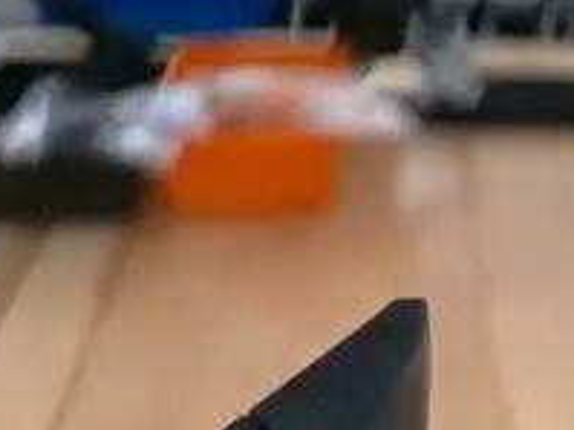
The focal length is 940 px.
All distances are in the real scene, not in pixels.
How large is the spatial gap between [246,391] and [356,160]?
235mm

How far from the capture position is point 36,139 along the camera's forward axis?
20.74 inches

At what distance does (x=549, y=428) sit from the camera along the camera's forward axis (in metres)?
0.39

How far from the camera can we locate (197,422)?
408 millimetres

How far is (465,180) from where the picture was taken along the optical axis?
0.59 metres

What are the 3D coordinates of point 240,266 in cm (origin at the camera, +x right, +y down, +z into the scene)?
(-2.2, 2.7, 51.2)

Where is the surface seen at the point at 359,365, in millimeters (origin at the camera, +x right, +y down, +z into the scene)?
(7, 14, 86)

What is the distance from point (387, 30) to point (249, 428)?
1.873ft

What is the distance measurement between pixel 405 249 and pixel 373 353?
0.44 metres

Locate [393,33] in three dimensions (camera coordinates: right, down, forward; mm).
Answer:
(74, -123, 625)

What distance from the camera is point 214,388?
428mm

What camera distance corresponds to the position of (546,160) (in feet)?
2.01

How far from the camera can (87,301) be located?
491 millimetres

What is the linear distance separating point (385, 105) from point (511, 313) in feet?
0.45

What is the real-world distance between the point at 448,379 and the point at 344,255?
0.389 ft

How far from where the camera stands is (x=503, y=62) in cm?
74.4

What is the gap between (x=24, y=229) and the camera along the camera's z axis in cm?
55.3
